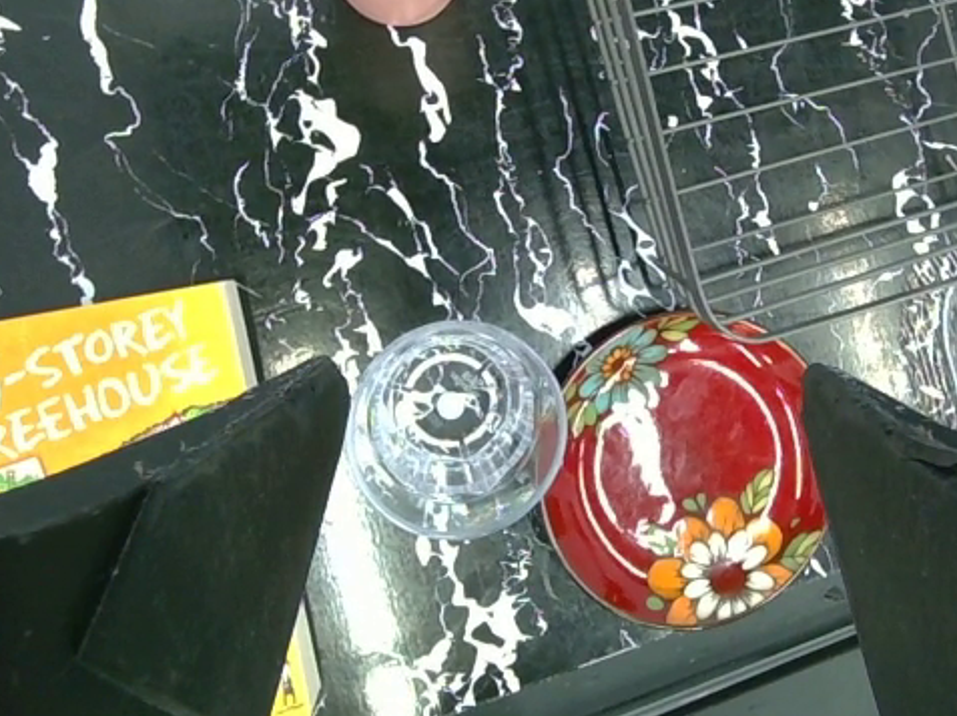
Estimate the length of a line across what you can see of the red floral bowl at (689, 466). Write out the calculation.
True size ~ 15.7 cm
Opposite edges: (658, 316), (698, 626)
Size in pixels = sqrt((698 - 658)**2 + (626 - 316)**2) = 313 px
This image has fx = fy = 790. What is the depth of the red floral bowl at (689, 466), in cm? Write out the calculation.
Depth = focal length * true size / size in pixels = 790 * 15.7 / 313 = 39.6 cm
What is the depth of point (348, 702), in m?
0.371
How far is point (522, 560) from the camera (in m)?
0.390
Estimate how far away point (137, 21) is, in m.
0.360
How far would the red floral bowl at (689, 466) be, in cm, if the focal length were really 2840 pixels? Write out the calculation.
Depth = focal length * true size / size in pixels = 2840 * 15.7 / 313 = 142.5 cm
